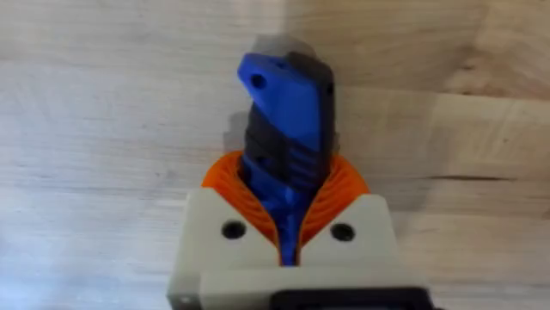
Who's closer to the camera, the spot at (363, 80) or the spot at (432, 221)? the spot at (363, 80)
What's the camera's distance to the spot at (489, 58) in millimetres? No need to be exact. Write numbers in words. one hundred eighty-three millimetres
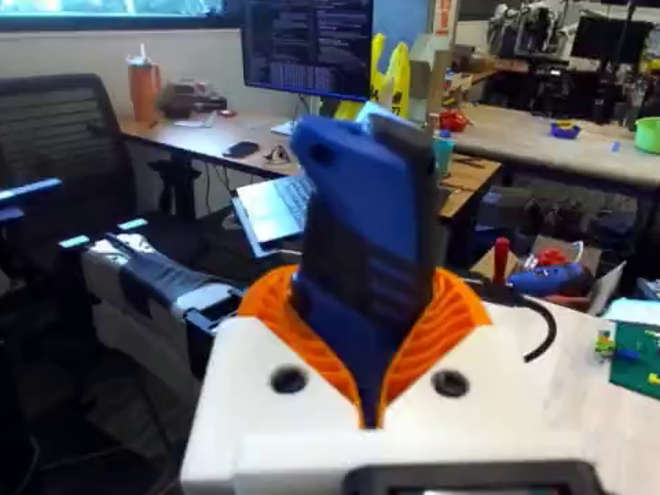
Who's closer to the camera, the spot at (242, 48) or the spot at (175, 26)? the spot at (242, 48)
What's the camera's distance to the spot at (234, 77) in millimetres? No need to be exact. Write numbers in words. two thousand seven hundred twelve millimetres
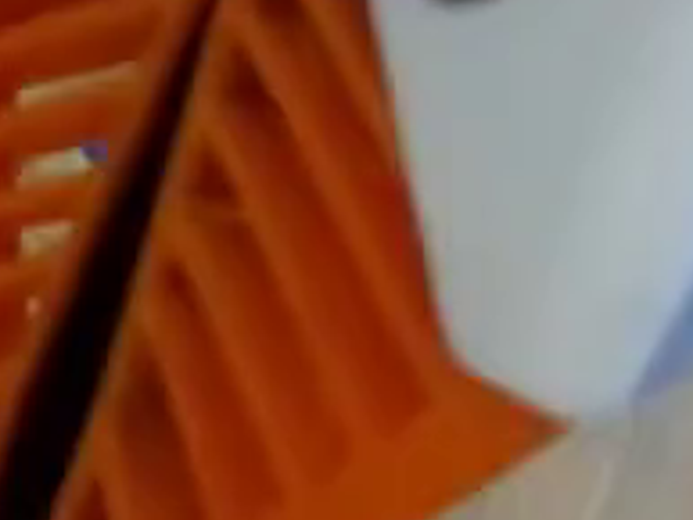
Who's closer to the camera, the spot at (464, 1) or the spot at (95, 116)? the spot at (464, 1)
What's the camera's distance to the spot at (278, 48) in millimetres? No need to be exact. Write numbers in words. one hundred twenty-two millimetres
